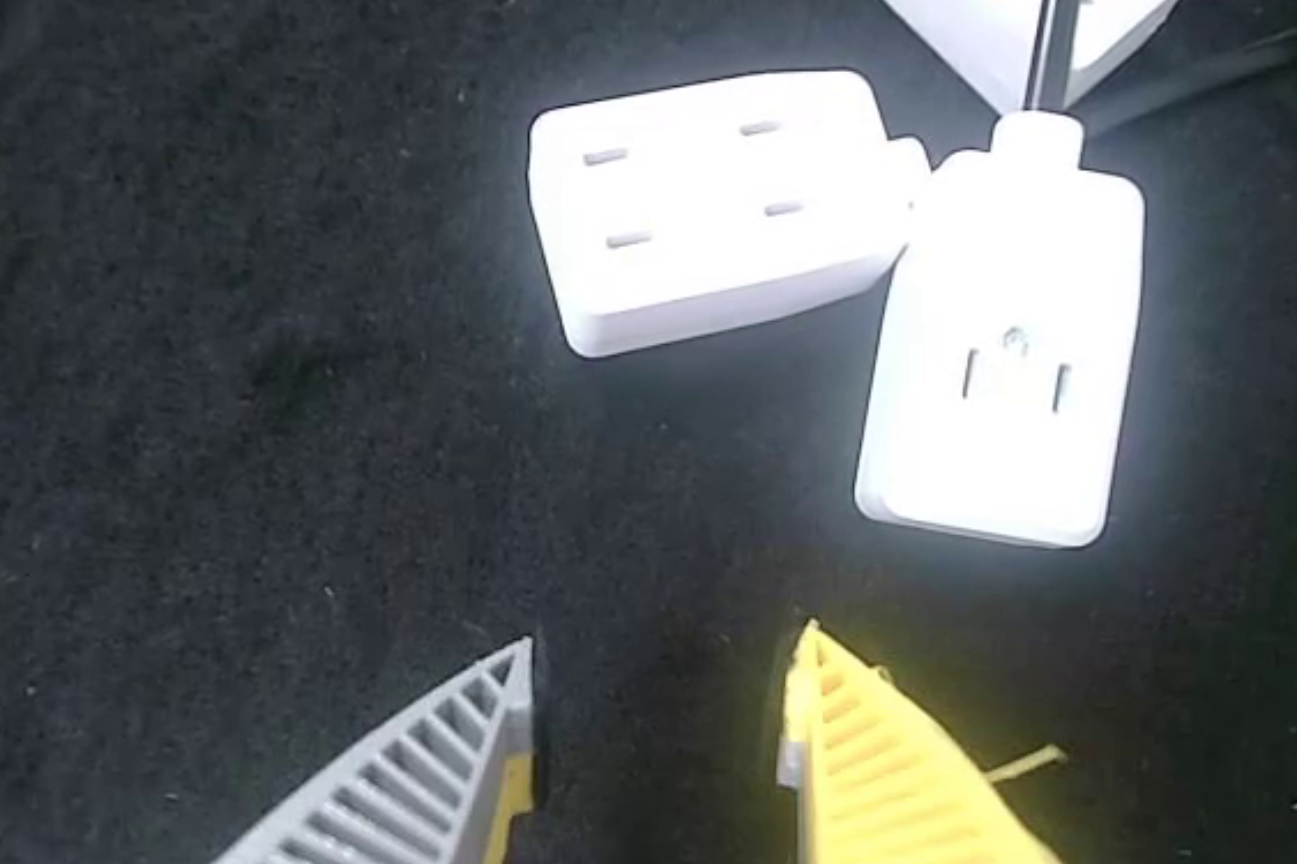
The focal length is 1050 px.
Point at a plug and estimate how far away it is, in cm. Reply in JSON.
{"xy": [713, 206], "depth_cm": 13.6}
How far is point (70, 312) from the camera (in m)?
0.155
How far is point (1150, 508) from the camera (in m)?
0.152
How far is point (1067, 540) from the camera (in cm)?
13.4
